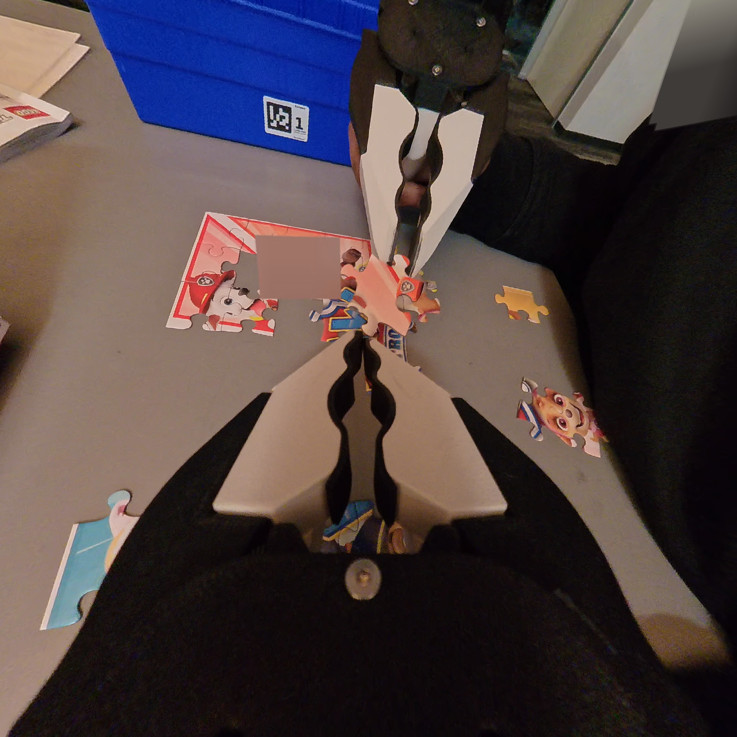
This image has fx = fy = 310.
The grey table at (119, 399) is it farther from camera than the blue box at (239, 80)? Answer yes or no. no
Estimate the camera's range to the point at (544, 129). 242.7cm
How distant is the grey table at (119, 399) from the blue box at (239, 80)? 27.9cm
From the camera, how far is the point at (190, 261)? 22.8cm
